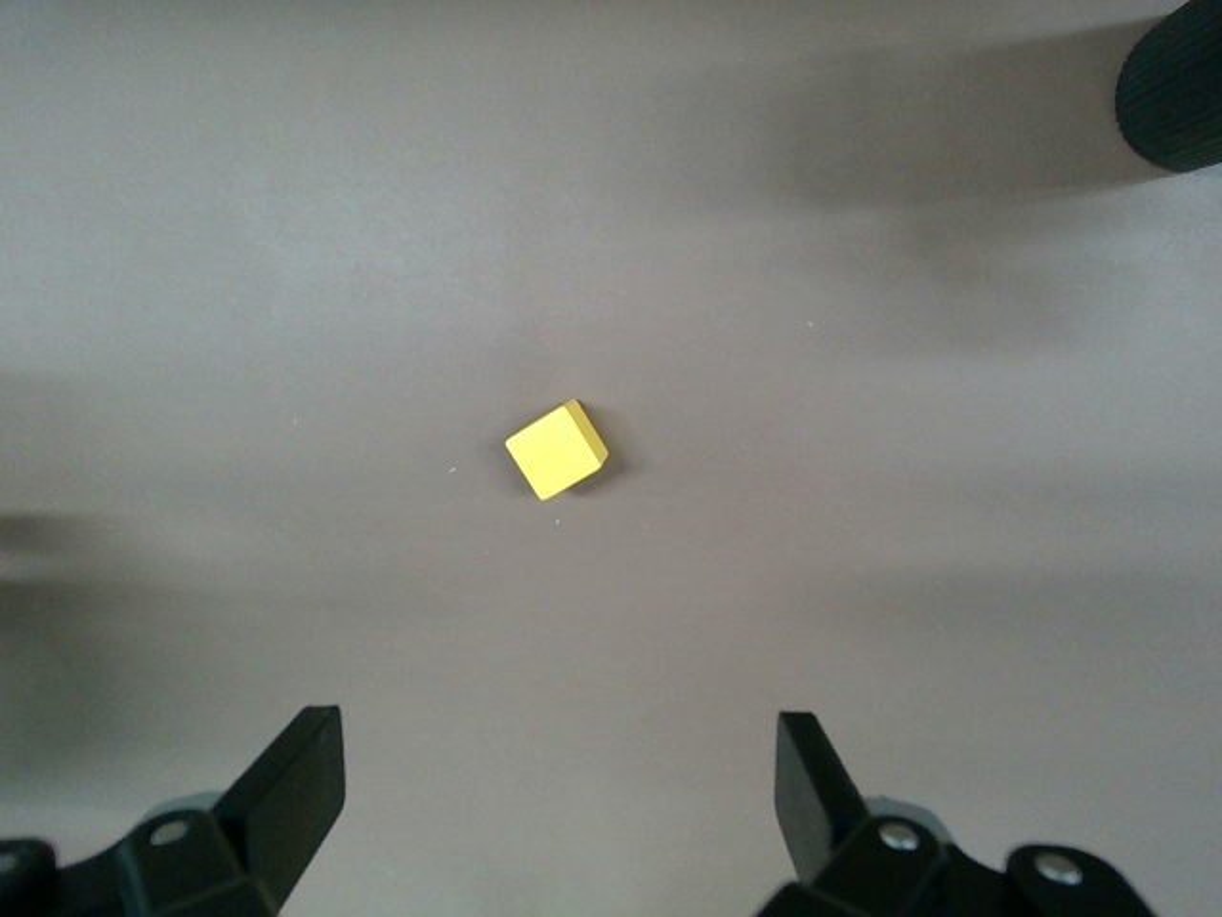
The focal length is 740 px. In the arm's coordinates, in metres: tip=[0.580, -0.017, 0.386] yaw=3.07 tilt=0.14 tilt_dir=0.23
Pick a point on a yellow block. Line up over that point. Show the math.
Yellow block: pixel (558, 449)
Going straight down, the gripper lands at: (665, 461)
Gap right in the image ≈ -0.069 m
Gap up in the image ≈ 0.014 m
Image right, in the arm's axes = (cos(yaw), sin(yaw)) = (cos(3.07), sin(3.07)) = (-0.997, 0.072)
Image up, in the arm's axes = (-sin(yaw), cos(yaw)) = (-0.072, -0.997)
Move = gap right · image right + gap up · image up = -0.069 · (-0.997, 0.072) + 0.014 · (-0.072, -0.997) = (0.068, -0.019) m
Target = tip + move = (0.580, -0.017) + (0.068, -0.019) = (0.648, -0.036) m
Length of the move = √(0.068² + (-0.019)²) = 0.071 m
Lined up before the move (within 0.02 m)? 0.071 ≥ 0.02, so no
